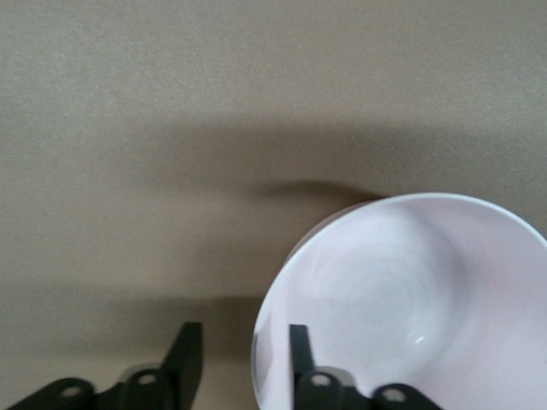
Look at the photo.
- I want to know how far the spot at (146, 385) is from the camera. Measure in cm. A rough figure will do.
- Approximately 12 cm.
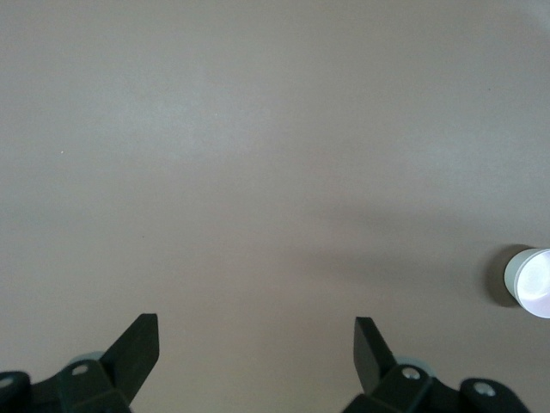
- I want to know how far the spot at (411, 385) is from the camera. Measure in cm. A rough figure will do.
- Approximately 10 cm.
